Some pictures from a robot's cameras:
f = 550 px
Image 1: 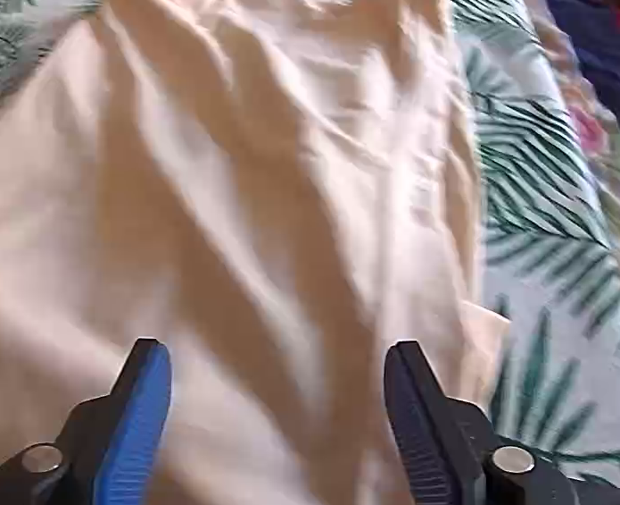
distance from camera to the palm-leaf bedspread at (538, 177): 10.7 in
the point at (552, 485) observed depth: 2.8 in
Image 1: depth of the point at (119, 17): 12.7 in
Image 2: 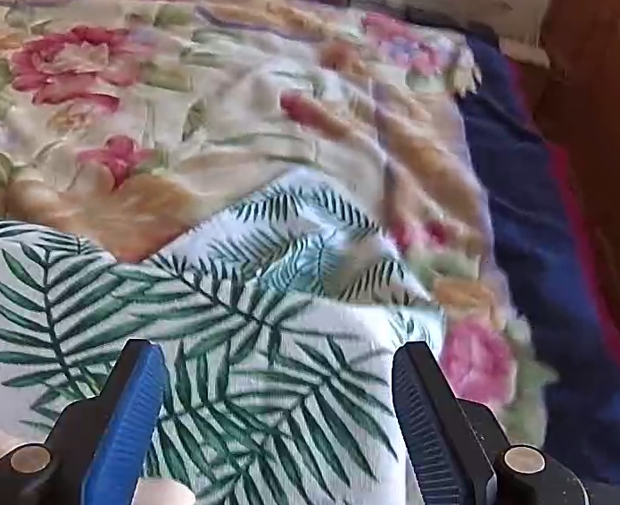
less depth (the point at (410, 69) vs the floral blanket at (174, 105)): the floral blanket at (174, 105)
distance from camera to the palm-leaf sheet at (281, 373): 9.6 in
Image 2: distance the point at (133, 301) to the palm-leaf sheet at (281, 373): 3.0 in
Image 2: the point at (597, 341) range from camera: 25.3 in
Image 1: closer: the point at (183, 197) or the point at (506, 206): the point at (183, 197)
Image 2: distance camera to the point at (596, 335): 25.6 in
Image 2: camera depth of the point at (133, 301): 9.8 in
